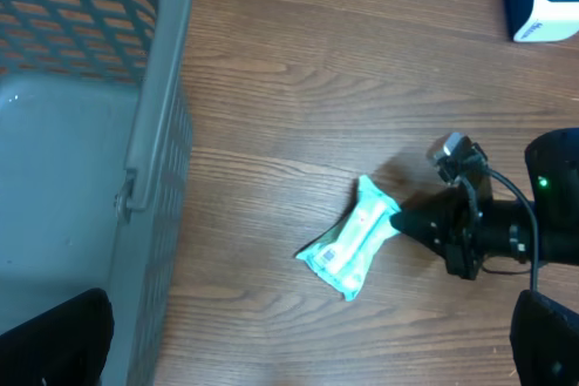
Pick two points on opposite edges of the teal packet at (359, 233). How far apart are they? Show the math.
Physical size ~ 12.4 cm
Edge pixels: (323, 278), (389, 197)
Size in the image = sqrt((389 - 323)**2 + (278 - 197)**2) = 104 px
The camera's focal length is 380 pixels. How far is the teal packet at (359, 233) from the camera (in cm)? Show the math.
Depth = focal length * physical size / size in the image = 380 * 12.4 / 104 = 45.3 cm
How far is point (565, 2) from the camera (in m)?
0.470
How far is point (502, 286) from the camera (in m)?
0.482
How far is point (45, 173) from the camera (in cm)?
44.0
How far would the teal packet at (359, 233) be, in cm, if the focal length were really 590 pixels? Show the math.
Depth = focal length * physical size / size in the image = 590 * 12.4 / 104 = 70.3 cm
